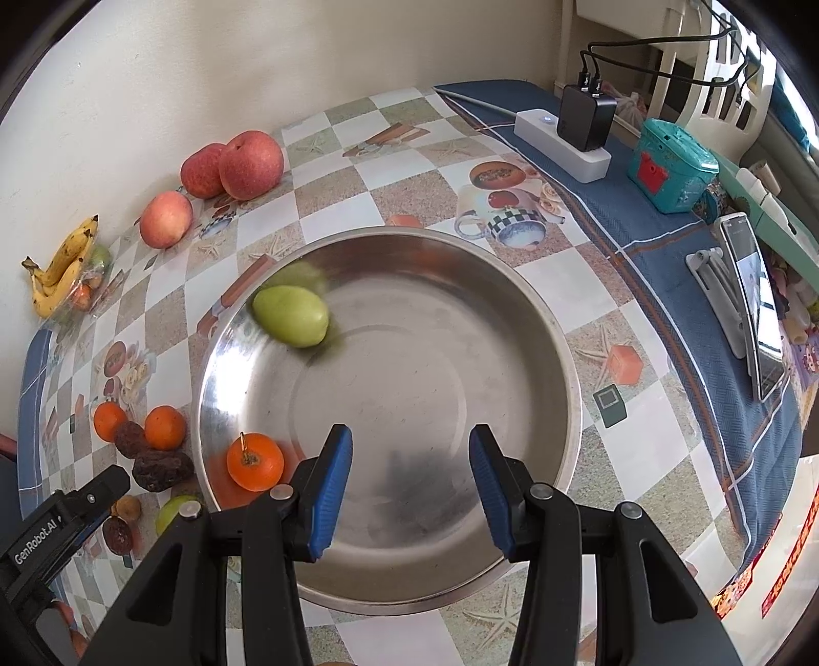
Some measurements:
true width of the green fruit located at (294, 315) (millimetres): 39
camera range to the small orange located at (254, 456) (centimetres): 16
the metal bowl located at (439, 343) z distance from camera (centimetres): 20
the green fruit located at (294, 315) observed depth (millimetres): 192
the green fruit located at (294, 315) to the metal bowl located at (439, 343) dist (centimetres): 9
